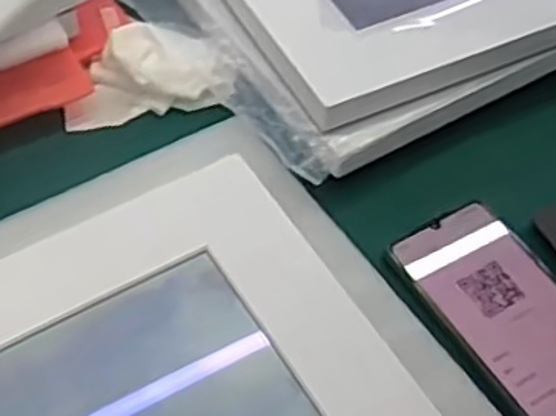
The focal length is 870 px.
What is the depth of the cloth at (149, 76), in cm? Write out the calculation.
Edge pixels: (65, 109), (234, 75)
Physical size ≈ 11.2 cm
Size in pixels = √((234 − 65)² + (109 − 75)²) = 172 px
Depth = focal length × physical size / size in pixels = 870 × 11.2 / 172 = 56.7 cm
